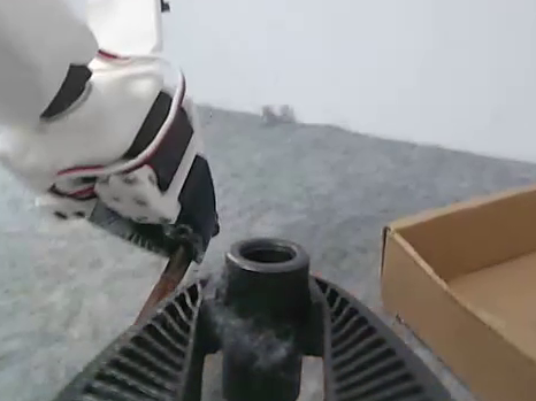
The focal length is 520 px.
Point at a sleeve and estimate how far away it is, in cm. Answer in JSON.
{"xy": [263, 322], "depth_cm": 10.7}
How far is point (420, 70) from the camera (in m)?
0.43
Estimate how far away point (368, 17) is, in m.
0.45
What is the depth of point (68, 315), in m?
0.26
